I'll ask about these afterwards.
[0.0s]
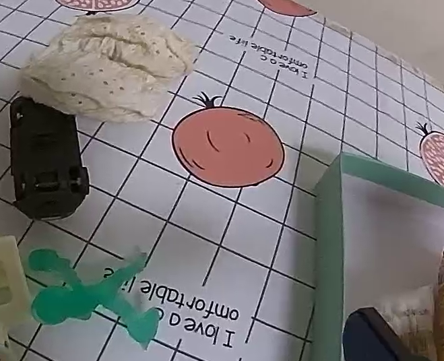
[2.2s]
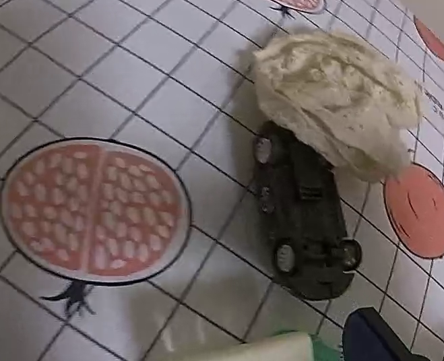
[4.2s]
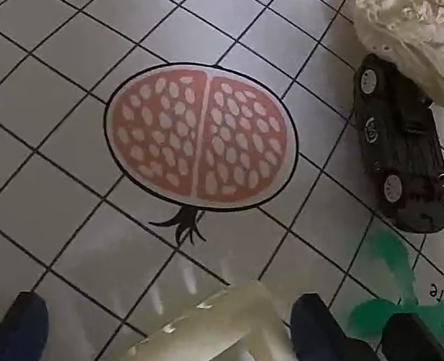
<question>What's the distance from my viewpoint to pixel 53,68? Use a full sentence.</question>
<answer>The distance between the lens and pixel 53,68 is 14.1 cm.</answer>
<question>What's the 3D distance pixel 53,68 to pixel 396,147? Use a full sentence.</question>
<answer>A string stretched from pixel 53,68 to pixel 396,147 would measure 13.2 cm.</answer>
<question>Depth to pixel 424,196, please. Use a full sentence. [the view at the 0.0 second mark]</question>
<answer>The estimated depth of pixel 424,196 from the camera is 24.9 cm.</answer>
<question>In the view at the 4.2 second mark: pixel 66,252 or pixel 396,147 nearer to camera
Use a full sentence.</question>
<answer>Weighing pixel 66,252 against pixel 396,147 for camera distance, the nearer is pixel 66,252.</answer>
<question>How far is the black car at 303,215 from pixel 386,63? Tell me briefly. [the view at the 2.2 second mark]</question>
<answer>Straight-line distance, the black car at 303,215 to pixel 386,63: 9.4 cm.</answer>
